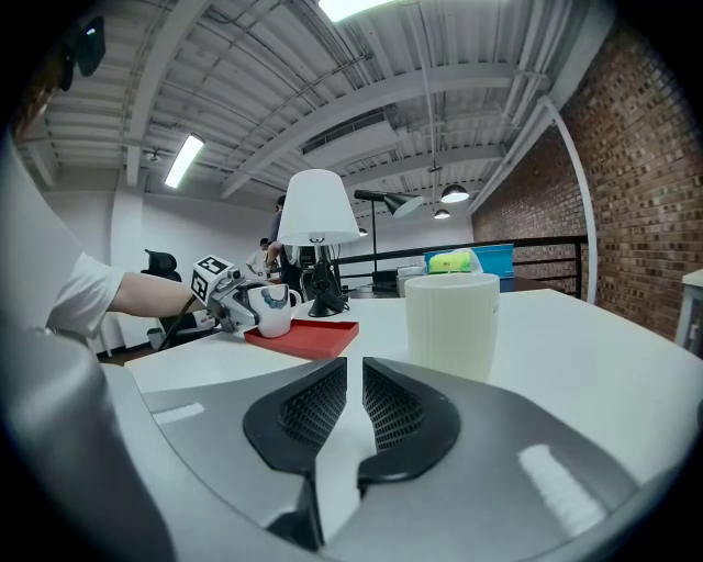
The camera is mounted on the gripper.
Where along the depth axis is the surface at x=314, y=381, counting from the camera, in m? about 0.068 m
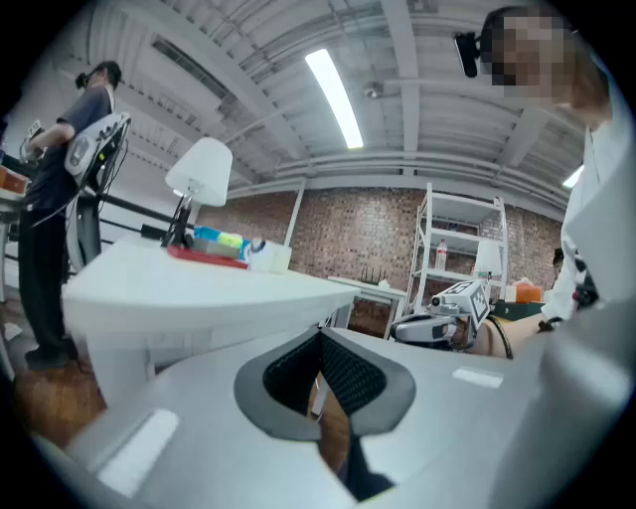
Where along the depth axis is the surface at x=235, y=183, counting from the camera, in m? about 4.344 m
